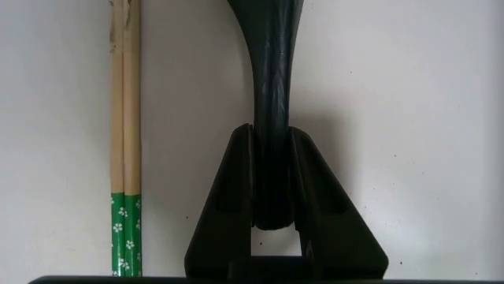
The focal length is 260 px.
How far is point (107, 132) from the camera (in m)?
0.120
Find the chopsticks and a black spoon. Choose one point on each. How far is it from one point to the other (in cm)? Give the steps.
Chopsticks: at (124, 118), depth ≈ 11.5 cm
Black spoon: at (268, 79), depth ≈ 10.5 cm
Difference in the image plane ≈ 6.6 cm
Depth difference = 11.5 - 10.5 = 1.0 cm
Distance = √(difference in the image plane² + depth difference²) = √(6.6² + 1.0²) = 6.7 cm
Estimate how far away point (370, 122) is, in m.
0.125
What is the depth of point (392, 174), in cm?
12.8
